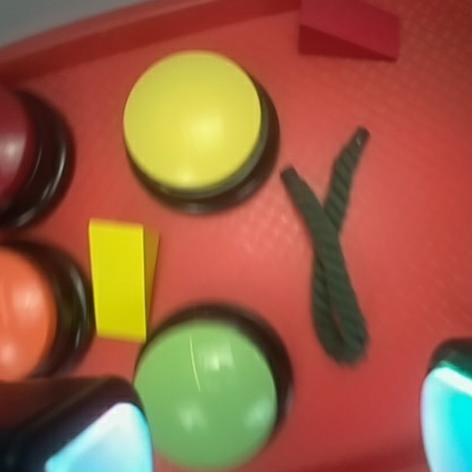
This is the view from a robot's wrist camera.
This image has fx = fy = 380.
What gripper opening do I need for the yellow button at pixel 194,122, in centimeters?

around 7.2 cm

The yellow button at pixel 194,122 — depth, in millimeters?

around 190 mm

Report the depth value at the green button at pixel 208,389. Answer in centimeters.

around 18.5 cm

